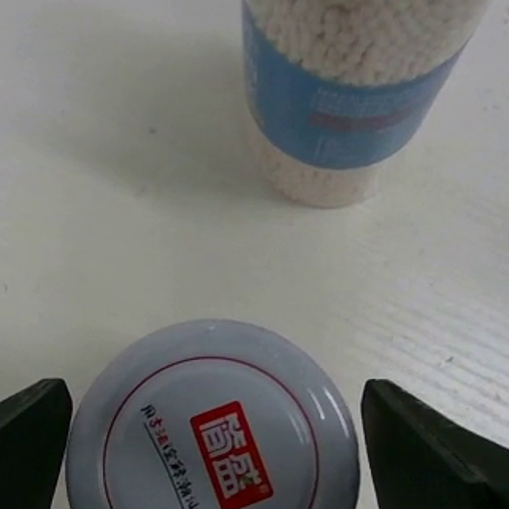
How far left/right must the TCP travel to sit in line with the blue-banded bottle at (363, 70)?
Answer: About 34 mm right, I think.
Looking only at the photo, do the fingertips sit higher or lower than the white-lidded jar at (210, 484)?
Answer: In the photo, the fingertips appear higher than the white-lidded jar at (210, 484).
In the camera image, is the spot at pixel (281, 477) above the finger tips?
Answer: No.
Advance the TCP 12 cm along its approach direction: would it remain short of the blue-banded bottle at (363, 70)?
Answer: No.
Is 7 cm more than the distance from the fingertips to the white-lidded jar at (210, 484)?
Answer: Yes.
